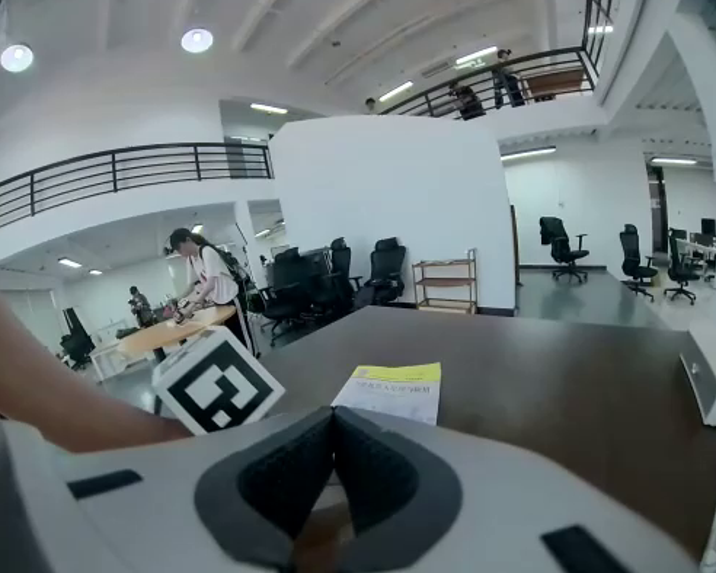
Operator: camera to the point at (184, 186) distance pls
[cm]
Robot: around 299.0 centimetres
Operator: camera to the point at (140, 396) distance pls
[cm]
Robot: around 165.5 centimetres
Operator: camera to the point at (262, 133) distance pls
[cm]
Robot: around 573.2 centimetres
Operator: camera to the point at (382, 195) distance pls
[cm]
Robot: around 298.0 centimetres
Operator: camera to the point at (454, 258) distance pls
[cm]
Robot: around 257.4 centimetres
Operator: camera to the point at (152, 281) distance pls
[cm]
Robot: around 529.7 centimetres
